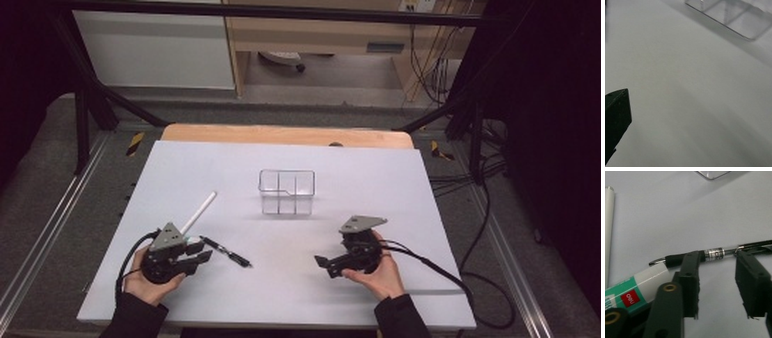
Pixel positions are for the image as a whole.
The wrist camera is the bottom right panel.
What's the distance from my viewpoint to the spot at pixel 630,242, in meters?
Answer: The camera is 0.170 m from the spot at pixel 630,242.
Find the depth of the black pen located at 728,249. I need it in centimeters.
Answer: It's roughly 15.6 cm from the lens.
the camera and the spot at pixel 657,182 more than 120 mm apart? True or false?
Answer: true
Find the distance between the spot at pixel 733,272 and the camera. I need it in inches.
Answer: I'd estimate 5.9 in.
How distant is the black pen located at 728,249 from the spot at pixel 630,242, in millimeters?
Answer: It comes to 106 mm.
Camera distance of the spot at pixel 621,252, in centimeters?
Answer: Looks like 16.4 cm.
